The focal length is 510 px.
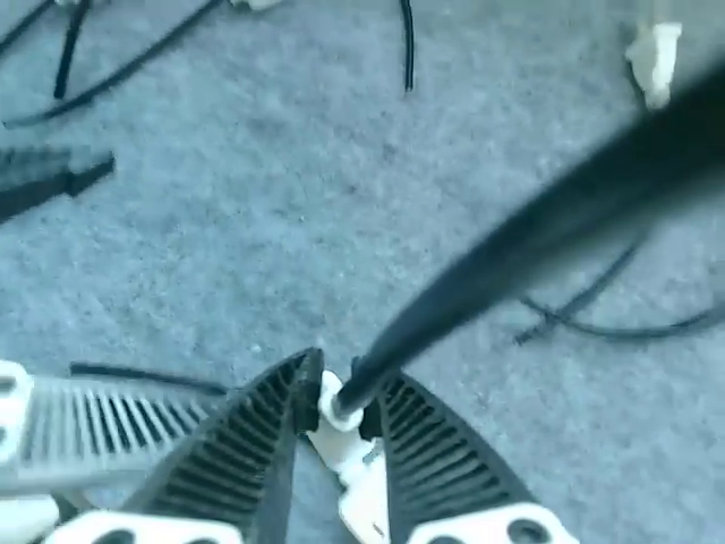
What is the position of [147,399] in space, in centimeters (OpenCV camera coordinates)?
(-6.1, 3.4, 13.7)

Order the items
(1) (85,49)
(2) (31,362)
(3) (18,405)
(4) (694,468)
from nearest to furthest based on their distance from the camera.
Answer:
(3) (18,405)
(4) (694,468)
(2) (31,362)
(1) (85,49)

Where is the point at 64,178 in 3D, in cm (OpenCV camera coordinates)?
(-9.1, -2.7, 14.9)

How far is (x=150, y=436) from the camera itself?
130 millimetres

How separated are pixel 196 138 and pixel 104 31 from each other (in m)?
0.08

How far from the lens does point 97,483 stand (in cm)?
12.5

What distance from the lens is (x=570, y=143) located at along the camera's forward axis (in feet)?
0.79

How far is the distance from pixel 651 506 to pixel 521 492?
163 millimetres

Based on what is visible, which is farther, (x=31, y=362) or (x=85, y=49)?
(x=85, y=49)

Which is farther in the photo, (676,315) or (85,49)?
(85,49)

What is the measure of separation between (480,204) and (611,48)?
3.89 inches

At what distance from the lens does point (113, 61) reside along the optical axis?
269 mm

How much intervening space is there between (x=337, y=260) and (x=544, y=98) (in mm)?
125

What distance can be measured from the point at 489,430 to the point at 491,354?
3.2 centimetres

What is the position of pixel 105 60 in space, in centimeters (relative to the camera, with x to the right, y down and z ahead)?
(-14.2, -11.1, 26.9)

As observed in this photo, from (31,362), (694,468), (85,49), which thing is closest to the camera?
(694,468)

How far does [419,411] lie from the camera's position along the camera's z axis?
108mm

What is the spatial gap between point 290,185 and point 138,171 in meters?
0.08

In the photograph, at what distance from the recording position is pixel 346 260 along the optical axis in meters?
0.24

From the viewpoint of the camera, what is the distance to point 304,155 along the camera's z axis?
25.0cm

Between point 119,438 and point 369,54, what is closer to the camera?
point 119,438

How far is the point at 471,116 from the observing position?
246 millimetres

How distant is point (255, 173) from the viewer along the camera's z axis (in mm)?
251
